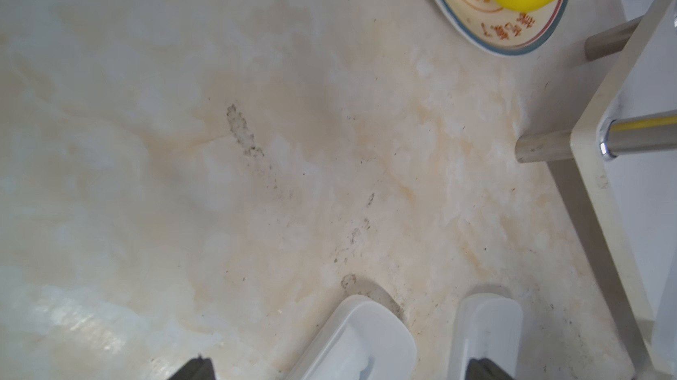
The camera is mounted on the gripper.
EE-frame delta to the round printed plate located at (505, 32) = Right: 141 mm, up: 110 mm, forward: 198 mm
